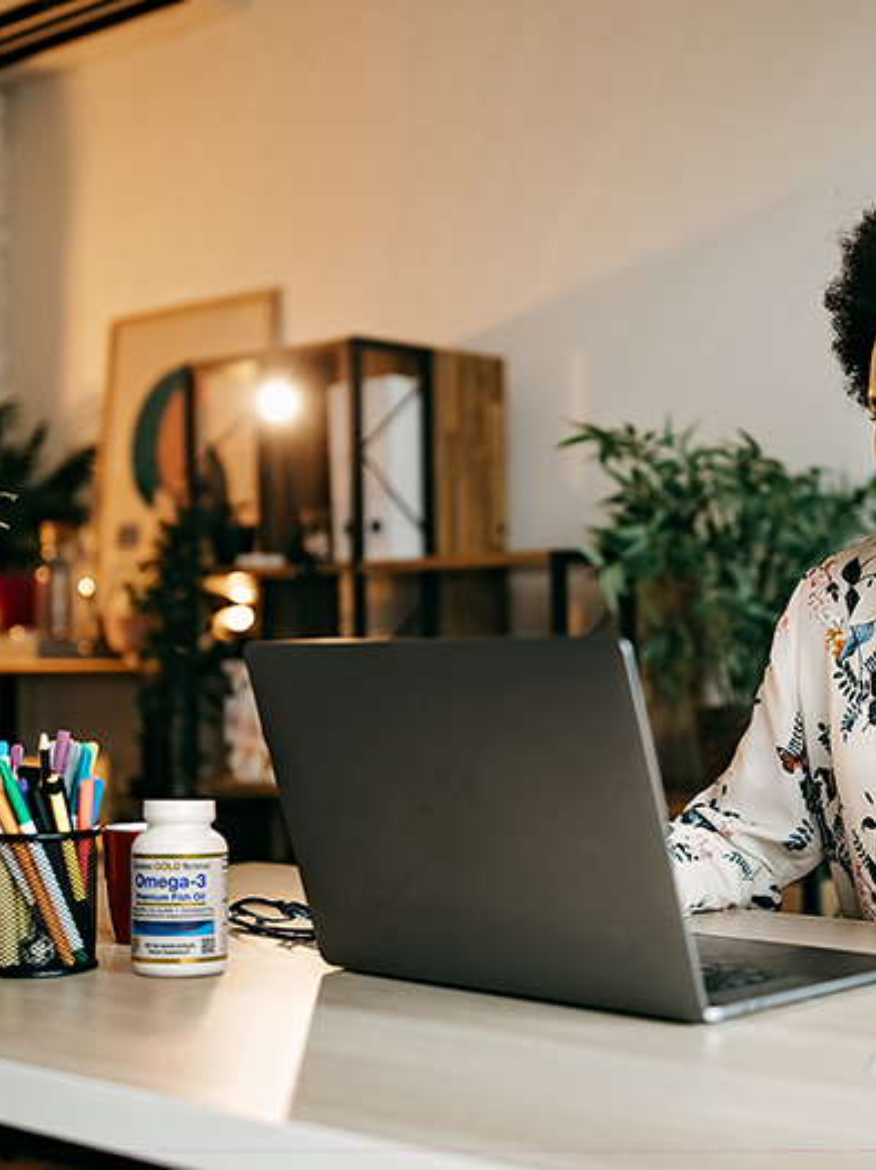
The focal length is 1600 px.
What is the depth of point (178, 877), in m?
1.190
